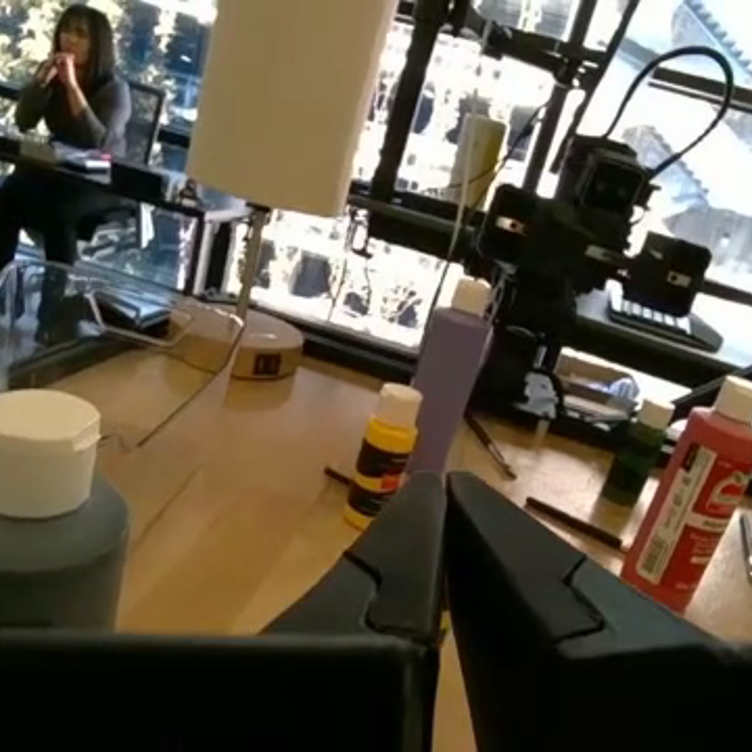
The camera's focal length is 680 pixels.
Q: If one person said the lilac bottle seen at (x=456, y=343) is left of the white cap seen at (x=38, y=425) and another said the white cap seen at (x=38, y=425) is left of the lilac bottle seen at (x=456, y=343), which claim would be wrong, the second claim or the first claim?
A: the first claim
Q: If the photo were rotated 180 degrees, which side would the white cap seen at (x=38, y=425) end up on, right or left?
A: right
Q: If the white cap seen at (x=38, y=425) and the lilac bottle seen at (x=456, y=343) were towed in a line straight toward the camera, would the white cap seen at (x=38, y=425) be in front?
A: yes
